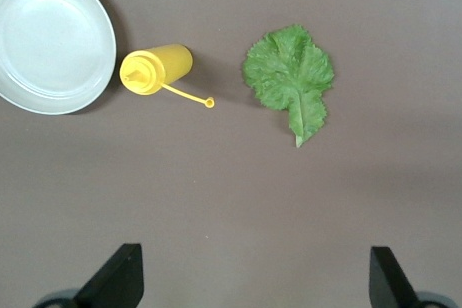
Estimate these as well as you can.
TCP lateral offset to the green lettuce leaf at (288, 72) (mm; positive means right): 19
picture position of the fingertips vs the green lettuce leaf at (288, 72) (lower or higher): lower
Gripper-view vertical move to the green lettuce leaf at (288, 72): up
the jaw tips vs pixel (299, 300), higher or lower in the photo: higher
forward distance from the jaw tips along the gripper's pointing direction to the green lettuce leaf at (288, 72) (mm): 378
